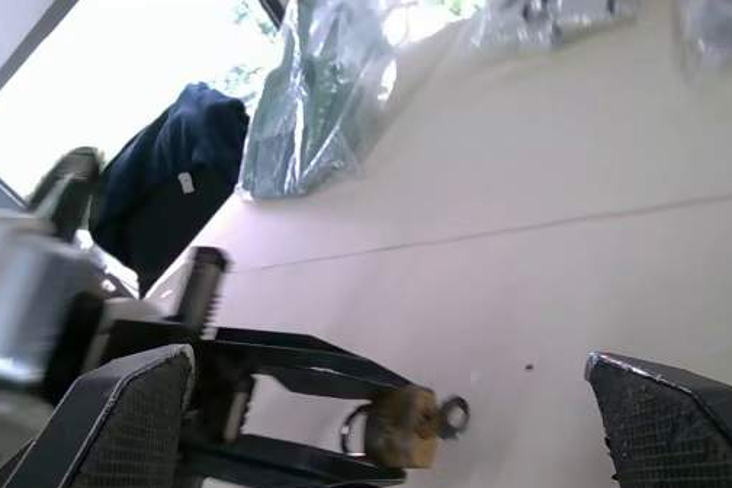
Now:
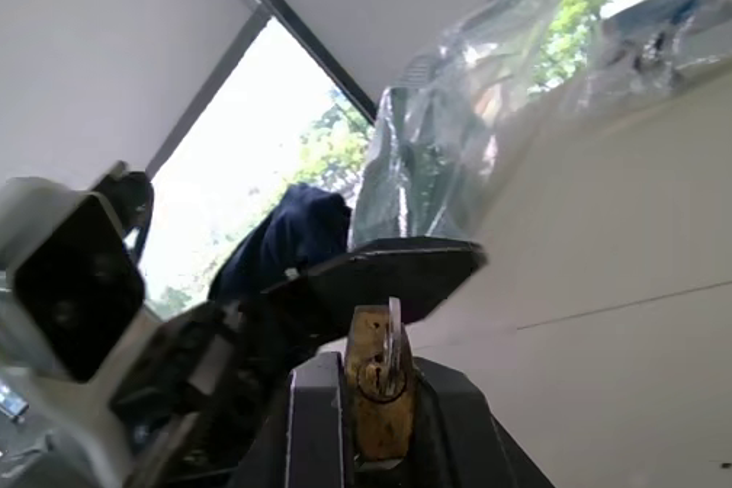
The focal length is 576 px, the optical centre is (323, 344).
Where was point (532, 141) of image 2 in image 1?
[428, 72]
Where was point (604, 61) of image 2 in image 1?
[499, 4]
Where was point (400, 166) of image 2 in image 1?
[300, 79]
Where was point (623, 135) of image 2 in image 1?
[505, 79]
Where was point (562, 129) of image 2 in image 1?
[456, 65]
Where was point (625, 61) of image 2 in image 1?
[515, 7]
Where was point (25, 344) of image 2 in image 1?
moved
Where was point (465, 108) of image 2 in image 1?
[370, 28]
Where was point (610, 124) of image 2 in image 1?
[496, 66]
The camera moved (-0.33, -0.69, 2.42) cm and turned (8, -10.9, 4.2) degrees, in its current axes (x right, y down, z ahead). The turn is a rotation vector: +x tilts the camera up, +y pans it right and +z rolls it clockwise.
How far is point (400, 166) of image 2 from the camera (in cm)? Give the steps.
Match in image 1: (300, 79)
Lens distortion: small
Corrected for the turn = (300, 79) rotated by (-8, 10.9, -4.2) degrees = (393, 168)
Shift in x = 393 - 400 = -7 px, too small to triangulate
Depth ≈ 51.0 cm
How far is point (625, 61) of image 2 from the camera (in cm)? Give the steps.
Match in image 1: (515, 7)
Lens distortion: small
Corrected for the turn = (515, 7) rotated by (-8, 10.9, -4.2) degrees = (604, 69)
Shift in x = 604 - 625 = -21 px
Pixels from centre = 604 - 323 = 281 px
Depth = (focal length * move right - pixels from centre * move ahead) / shift = (576 * (-0.33) - 281 * 2.42) / (-21) = (-190.08 - 680.02) / (-21) = -870.1 / (-21) = 41.4 cm
